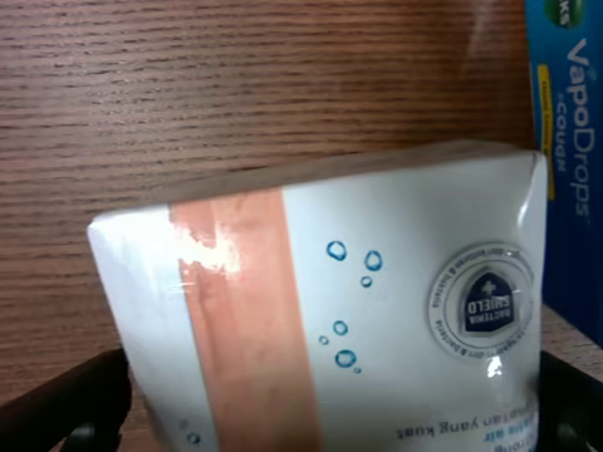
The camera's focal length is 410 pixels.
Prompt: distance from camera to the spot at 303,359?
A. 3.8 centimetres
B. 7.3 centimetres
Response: B

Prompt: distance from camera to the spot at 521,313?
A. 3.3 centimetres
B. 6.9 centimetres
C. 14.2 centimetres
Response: B

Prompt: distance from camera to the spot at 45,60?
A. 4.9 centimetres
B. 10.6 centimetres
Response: B

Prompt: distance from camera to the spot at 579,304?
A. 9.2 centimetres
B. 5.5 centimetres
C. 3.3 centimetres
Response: A

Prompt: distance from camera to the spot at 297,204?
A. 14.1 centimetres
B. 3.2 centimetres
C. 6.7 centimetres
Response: C

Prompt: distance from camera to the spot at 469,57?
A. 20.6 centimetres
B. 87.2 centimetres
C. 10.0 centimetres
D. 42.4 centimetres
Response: C

